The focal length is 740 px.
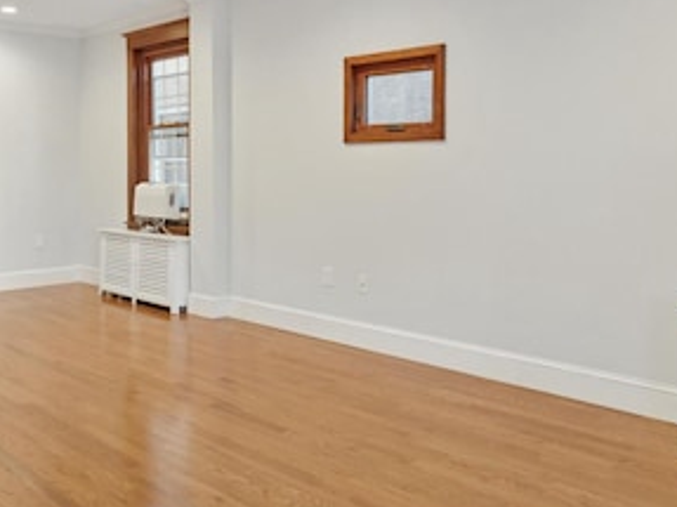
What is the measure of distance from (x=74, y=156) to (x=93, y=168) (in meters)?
0.31

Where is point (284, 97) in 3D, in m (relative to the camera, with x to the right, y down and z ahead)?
(-0.42, -1.19, 5.53)

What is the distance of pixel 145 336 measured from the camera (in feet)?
17.6

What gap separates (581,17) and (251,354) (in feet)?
9.25

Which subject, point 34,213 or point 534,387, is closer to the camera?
point 534,387

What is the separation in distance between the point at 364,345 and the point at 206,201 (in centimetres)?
177

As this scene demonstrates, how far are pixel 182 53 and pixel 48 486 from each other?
4.48 m

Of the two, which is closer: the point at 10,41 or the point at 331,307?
the point at 331,307

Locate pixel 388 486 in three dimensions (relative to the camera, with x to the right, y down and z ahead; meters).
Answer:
(0.17, 0.89, 3.07)

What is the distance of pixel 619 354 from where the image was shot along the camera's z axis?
411 cm

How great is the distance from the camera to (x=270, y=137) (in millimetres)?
5665

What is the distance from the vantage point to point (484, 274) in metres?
4.56

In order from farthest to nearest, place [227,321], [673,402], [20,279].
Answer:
[20,279] > [227,321] > [673,402]

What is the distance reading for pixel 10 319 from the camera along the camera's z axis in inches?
225

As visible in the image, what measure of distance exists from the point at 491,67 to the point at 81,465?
3088mm

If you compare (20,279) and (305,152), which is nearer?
(305,152)

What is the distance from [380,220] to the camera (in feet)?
16.5

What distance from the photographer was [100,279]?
22.5ft

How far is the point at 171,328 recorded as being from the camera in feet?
18.4

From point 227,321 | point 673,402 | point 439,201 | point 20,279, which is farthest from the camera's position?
point 20,279

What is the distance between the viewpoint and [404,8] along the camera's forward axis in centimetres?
475

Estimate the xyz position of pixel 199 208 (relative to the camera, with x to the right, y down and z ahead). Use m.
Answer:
(-1.15, -0.37, 5.99)

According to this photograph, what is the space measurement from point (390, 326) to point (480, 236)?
912 mm
